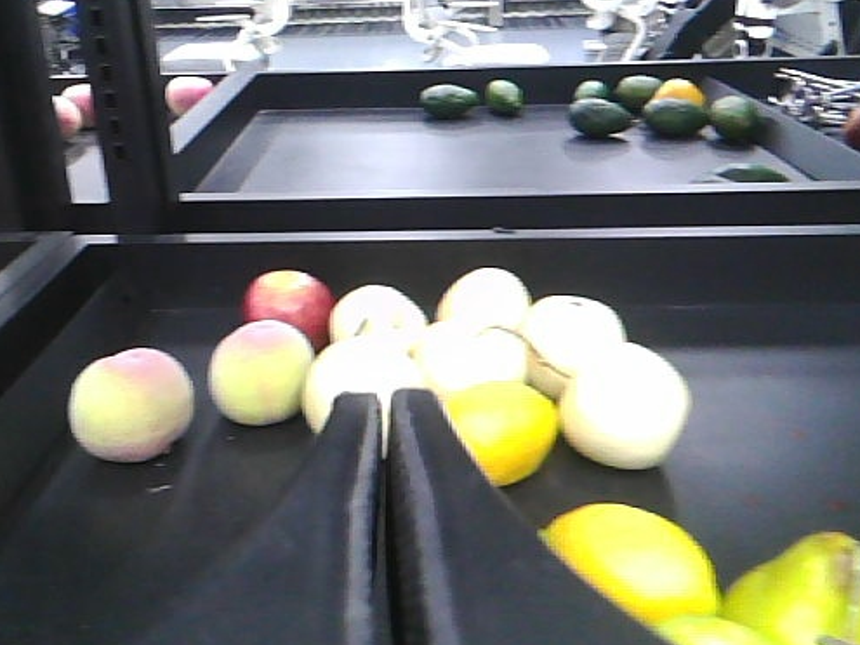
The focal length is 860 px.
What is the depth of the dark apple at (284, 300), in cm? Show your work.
True size ≈ 6.8 cm
Edge pixels: (250, 285), (326, 318)
Apparent size = √((326 − 250)² + (318 − 285)²) = 83 px
Depth = focal length × true size / apparent size = 860 × 6.8 / 83 = 70.5 cm
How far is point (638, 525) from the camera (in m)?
0.432
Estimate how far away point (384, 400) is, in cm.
54.4
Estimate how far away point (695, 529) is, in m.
0.511
